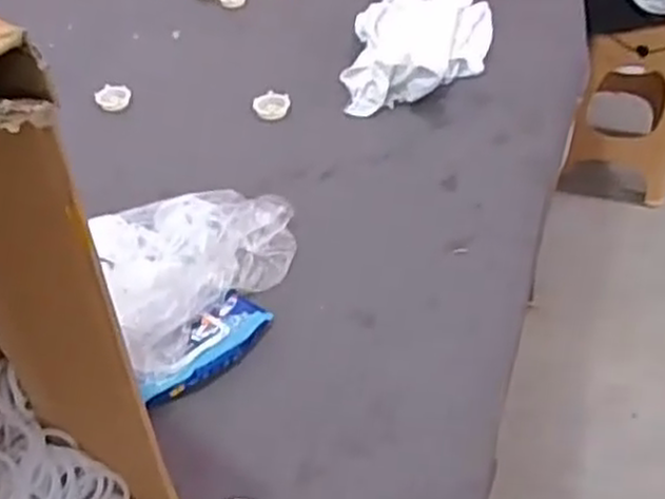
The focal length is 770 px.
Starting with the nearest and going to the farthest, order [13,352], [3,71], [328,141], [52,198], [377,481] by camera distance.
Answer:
[3,71]
[52,198]
[13,352]
[377,481]
[328,141]

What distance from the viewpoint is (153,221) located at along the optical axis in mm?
1010

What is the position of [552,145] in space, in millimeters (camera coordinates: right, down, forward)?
(323, -147, 1235)

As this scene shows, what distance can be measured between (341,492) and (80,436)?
10.45 inches

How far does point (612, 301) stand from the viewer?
7.086 feet

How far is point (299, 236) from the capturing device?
107.8 cm

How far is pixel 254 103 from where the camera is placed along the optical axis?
4.320 feet

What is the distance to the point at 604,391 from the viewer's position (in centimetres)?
177.9

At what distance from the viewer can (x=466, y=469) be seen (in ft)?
2.555

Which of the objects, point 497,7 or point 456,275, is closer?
point 456,275

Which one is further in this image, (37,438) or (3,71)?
(37,438)

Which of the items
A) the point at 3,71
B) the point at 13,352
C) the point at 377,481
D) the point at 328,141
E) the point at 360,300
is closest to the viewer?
the point at 3,71

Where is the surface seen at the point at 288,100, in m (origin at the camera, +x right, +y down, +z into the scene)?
(-0.079, -0.236, 1.318)

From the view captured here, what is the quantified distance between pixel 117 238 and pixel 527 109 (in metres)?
0.690

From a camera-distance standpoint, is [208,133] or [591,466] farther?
[591,466]

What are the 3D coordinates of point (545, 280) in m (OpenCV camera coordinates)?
(0.518, 0.087, 1.985)

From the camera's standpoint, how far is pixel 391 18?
148.5 centimetres

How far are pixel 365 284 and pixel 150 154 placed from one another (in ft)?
1.507

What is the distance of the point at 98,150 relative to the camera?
1.247 m

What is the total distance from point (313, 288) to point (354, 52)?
61.4 cm

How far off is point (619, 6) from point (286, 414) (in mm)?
1613

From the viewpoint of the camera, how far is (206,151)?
125.5cm

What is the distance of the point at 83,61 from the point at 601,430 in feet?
4.349
